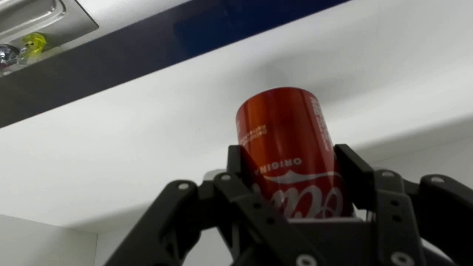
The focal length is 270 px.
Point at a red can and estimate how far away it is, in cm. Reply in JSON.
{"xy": [294, 176], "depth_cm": 13.2}
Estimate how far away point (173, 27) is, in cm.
22.5
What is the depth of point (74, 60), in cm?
24.9
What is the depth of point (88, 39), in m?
0.894
